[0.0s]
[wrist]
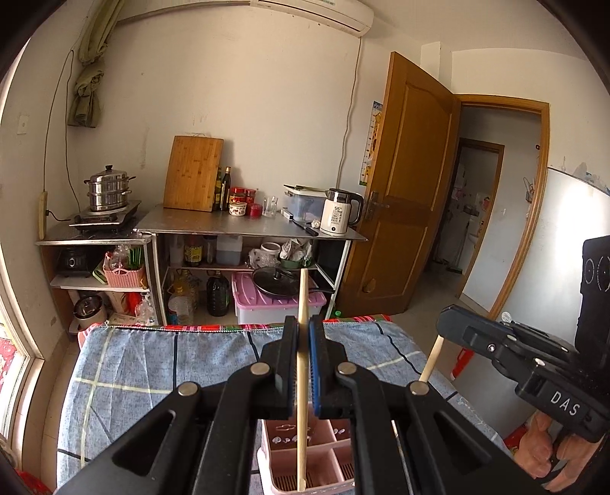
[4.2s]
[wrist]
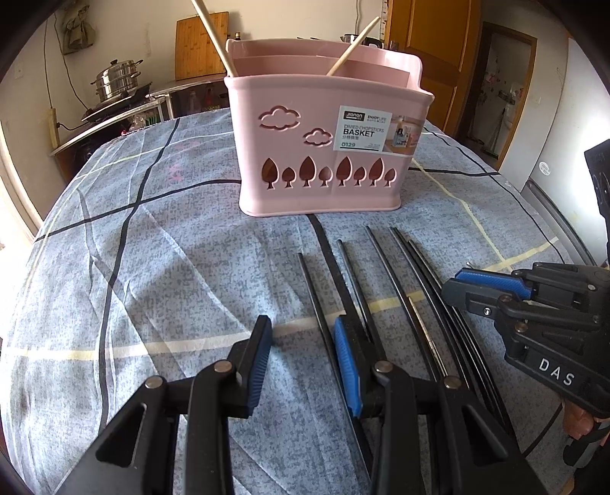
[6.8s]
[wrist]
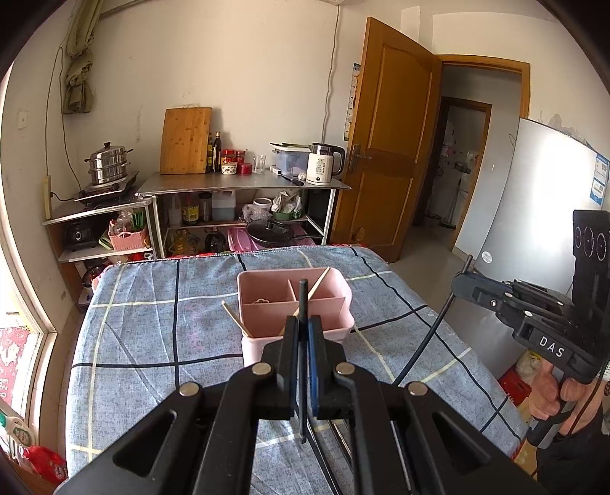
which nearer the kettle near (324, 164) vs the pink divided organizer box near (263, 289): pink divided organizer box
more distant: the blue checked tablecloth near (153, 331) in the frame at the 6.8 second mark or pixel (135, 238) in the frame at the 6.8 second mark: pixel (135, 238) in the frame at the 6.8 second mark
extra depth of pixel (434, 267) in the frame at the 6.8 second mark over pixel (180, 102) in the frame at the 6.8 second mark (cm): 110
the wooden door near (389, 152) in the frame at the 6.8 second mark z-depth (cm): 142
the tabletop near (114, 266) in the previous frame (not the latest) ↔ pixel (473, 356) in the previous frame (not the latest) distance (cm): 26
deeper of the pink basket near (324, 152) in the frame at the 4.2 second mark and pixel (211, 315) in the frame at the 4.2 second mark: pink basket near (324, 152) in the frame at the 4.2 second mark
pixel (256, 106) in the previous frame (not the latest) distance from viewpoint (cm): 12
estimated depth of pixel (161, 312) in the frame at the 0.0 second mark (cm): 106
